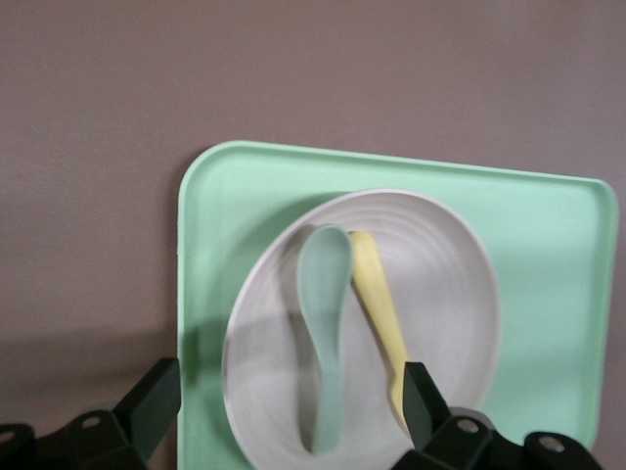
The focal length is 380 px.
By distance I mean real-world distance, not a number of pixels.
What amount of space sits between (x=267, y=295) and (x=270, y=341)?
0.089 feet

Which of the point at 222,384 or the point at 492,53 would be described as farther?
the point at 492,53

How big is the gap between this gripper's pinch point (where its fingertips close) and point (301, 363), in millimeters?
61

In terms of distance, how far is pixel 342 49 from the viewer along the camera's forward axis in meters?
0.23

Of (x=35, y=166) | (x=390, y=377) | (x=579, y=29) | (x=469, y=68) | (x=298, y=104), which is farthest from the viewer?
(x=579, y=29)

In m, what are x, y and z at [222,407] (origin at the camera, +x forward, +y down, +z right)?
(0.216, 0.096, -0.054)

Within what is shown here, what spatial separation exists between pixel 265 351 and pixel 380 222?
0.10 m

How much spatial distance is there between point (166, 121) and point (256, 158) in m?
0.05

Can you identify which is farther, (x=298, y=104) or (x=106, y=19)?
(x=298, y=104)

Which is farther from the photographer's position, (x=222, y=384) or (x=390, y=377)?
(x=390, y=377)

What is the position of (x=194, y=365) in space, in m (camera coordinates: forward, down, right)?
(0.208, 0.070, -0.067)

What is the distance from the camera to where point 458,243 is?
254mm

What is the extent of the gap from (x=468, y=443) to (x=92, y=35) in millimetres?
228

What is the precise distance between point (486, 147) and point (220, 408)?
0.850ft

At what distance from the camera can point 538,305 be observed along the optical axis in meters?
0.32

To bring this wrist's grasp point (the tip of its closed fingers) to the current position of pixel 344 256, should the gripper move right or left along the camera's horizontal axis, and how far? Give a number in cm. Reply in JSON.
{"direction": "right", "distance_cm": 2.7}

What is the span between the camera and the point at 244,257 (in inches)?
8.42

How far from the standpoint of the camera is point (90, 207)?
187 mm

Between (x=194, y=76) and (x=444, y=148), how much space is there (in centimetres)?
17.4

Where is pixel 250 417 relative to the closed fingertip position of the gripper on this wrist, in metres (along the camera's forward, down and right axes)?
(0.047, 0.037, -0.026)

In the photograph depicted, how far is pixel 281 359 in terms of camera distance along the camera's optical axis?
219 mm

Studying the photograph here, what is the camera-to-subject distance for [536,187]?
0.31m

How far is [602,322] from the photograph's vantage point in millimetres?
352

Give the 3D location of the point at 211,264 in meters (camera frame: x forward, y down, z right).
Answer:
(0.207, 0.014, -0.057)

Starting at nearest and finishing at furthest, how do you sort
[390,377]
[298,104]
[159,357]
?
1. [159,357]
2. [298,104]
3. [390,377]

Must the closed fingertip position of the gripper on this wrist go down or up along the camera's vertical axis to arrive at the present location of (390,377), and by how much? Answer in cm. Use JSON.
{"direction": "down", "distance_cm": 3.0}

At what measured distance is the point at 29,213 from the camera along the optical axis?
0.18 metres
